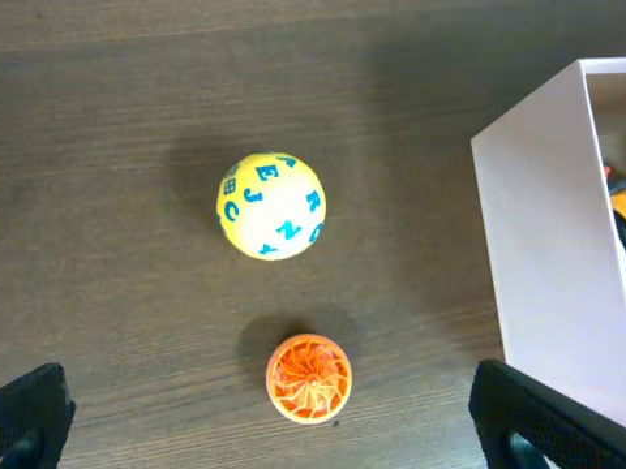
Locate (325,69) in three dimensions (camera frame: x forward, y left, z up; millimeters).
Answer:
(323, -9, 125)

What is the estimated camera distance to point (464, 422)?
0.290 m

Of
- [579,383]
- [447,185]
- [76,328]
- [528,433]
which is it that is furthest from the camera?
[447,185]

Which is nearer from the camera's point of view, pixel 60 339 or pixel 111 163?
pixel 60 339

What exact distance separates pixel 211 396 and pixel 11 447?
0.207m

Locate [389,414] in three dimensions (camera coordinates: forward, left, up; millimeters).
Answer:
(282, -49, -119)

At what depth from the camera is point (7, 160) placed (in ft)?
0.890

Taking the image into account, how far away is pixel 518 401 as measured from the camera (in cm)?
8.2

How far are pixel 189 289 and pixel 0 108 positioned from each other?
0.610 ft

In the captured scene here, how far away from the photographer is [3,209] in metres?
0.265

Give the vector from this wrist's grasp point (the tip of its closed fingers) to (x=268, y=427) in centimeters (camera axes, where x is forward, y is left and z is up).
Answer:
(17.3, 2.0, -9.0)

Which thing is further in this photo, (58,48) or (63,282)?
(58,48)

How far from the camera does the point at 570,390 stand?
0.805 feet

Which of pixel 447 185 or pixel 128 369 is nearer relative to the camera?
pixel 128 369

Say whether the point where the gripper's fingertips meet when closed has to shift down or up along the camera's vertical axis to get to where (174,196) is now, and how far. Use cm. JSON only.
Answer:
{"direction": "up", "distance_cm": 6.1}

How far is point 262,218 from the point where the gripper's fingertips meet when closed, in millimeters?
144

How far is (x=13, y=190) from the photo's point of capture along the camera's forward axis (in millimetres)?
268

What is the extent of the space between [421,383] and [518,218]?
0.410ft

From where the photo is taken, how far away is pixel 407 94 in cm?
33.0

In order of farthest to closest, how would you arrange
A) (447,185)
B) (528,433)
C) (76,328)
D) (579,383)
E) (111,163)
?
(447,185) → (111,163) → (76,328) → (579,383) → (528,433)

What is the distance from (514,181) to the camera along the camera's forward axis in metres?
0.283

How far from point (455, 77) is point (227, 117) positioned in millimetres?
180

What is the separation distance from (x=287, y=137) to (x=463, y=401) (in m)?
0.219

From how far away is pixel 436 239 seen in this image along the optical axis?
12.25 inches

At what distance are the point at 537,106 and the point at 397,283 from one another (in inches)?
5.44

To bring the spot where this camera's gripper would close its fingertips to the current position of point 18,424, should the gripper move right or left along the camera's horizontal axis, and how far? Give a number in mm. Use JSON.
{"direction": "left", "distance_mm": 44}

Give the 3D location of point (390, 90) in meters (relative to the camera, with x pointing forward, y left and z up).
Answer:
(0.328, -0.058, 0.110)
